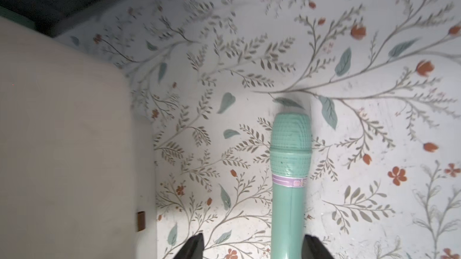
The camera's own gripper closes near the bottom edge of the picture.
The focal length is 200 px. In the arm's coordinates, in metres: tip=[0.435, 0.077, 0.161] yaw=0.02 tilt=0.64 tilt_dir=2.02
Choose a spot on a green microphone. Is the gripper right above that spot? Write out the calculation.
Green microphone: at (290, 148)
Where the gripper would land: (289, 199)
Gap right in the image ≈ 0.003 m
Gap up in the image ≈ 0.048 m
Image right, in the arm's axes = (cos(yaw), sin(yaw)) = (cos(0.02), sin(0.02)) = (1.000, 0.020)
Image up, in the arm's axes = (-sin(yaw), cos(yaw)) = (-0.020, 1.000)
Move = gap right · image right + gap up · image up = 0.003 · (1.000, 0.020) + 0.048 · (-0.020, 1.000) = (0.002, 0.048) m
Target = tip + move = (0.435, 0.077) + (0.002, 0.048) = (0.437, 0.125) m
Length of the move = √(0.002² + 0.048²) = 0.048 m
Lined up (within 0.02 m)? 0.048 ≥ 0.02, so no
